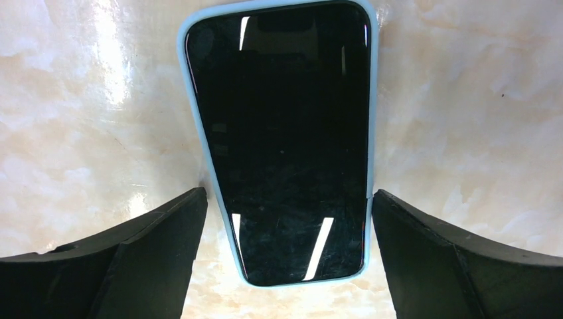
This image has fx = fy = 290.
**Question:** my fingertips and the light blue case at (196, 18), less than 18 cm apart? Return a boolean.
**Answer:** True

